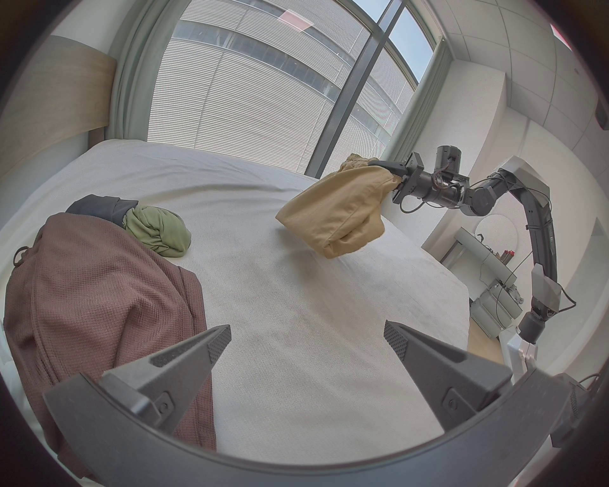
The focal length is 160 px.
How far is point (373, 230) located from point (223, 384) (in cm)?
28.3

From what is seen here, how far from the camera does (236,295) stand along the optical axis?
22.9 centimetres

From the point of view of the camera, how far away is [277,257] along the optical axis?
0.335 metres

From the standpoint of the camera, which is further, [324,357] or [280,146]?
[280,146]

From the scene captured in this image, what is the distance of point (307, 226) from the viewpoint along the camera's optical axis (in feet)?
0.946

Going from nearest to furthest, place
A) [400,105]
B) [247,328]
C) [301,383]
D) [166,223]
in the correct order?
[301,383]
[247,328]
[166,223]
[400,105]

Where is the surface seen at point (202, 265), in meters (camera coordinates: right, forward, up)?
(-0.167, 0.242, -0.035)

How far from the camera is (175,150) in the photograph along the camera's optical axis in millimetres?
641

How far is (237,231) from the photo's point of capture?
0.346 metres

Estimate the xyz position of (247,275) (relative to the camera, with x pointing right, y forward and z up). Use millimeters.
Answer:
(-96, 268, -53)

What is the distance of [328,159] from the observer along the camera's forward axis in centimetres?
139.7

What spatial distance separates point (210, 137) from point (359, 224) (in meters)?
1.223

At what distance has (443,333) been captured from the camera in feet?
1.094

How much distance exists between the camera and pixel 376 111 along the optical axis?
4.275 feet

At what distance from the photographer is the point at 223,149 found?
3.351ft

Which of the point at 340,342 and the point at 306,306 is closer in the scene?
the point at 340,342

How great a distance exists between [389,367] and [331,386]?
0.388 ft

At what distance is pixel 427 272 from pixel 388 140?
5.546 feet

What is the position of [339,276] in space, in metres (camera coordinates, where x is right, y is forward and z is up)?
(0.080, 0.370, -0.075)

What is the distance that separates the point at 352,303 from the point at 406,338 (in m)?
0.261

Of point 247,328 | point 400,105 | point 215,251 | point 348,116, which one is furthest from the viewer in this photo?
point 400,105

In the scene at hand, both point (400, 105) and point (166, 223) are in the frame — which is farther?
point (400, 105)

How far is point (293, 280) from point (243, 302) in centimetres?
10.6
